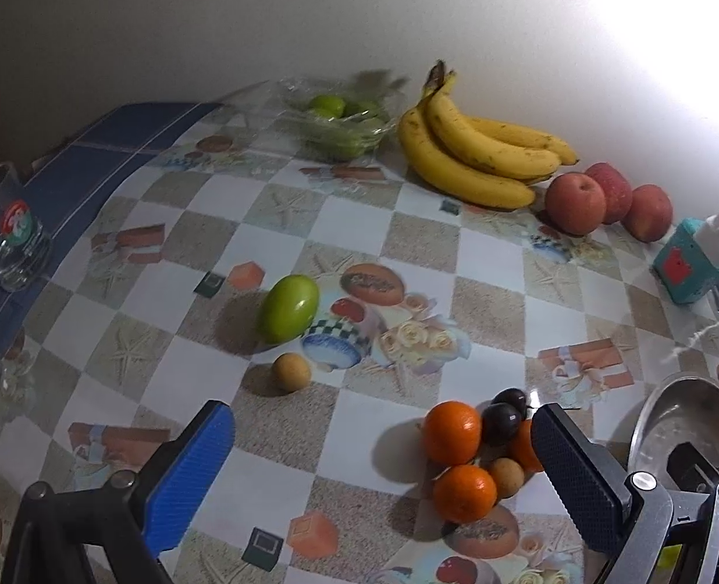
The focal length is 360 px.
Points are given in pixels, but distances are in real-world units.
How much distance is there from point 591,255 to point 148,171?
0.517 meters

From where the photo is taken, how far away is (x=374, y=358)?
248 millimetres

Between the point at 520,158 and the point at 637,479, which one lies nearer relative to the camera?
the point at 637,479

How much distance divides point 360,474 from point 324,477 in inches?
0.89

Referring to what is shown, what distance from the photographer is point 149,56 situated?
1.431ft

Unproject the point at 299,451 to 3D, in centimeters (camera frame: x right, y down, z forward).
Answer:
(-3.8, 9.8, 20.4)

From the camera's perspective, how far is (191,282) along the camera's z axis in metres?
0.274

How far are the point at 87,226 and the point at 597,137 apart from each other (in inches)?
25.52

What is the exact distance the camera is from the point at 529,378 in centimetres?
24.4

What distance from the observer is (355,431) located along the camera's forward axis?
216mm

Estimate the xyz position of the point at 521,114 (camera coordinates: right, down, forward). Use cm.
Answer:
(21.2, -23.8, 39.8)

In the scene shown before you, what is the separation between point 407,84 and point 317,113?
12.8 cm

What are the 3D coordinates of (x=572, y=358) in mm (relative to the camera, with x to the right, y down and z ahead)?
(176, 55, 256)

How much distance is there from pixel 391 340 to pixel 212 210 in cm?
21.3

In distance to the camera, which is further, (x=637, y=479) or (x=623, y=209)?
(x=623, y=209)

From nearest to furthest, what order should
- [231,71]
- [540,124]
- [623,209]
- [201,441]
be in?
[201,441], [623,209], [540,124], [231,71]

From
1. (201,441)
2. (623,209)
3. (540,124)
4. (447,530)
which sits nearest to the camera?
(201,441)

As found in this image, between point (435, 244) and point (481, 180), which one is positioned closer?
point (435, 244)

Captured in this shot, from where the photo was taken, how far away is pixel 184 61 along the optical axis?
44.2 centimetres

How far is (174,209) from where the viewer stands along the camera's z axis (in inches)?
12.57

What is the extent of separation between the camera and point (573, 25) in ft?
0.957

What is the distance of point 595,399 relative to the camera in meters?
0.234

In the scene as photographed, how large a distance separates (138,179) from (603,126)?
597 millimetres
